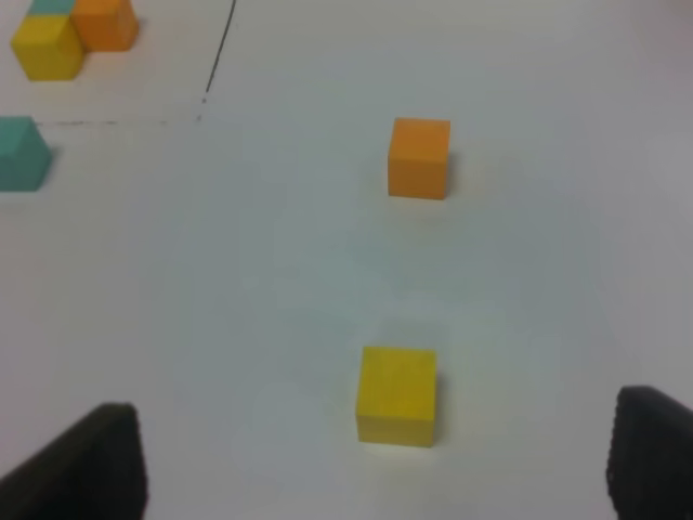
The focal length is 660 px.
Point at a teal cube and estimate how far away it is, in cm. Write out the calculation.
Location: (22, 155)
Endpoints: (26, 116), (26, 191)
Span in the image = 191 - 116 = 75 px
Real span ≈ 5.1 cm
Distance from the camera = focal length * real span / span in the image = 660 * 5.1 / 75 = 44.9 cm
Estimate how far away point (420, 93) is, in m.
0.508
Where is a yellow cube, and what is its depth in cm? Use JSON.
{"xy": [397, 395], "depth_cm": 31.5}
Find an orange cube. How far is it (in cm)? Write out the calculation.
Location: (419, 159)
Endpoints: (416, 197), (420, 119)
Span in the image = sqrt((420 - 416)^2 + (197 - 119)^2) = 78 px
Real span ≈ 5.1 cm
Distance from the camera = focal length * real span / span in the image = 660 * 5.1 / 78 = 43.2 cm
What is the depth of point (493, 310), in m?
0.392
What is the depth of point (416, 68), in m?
0.526
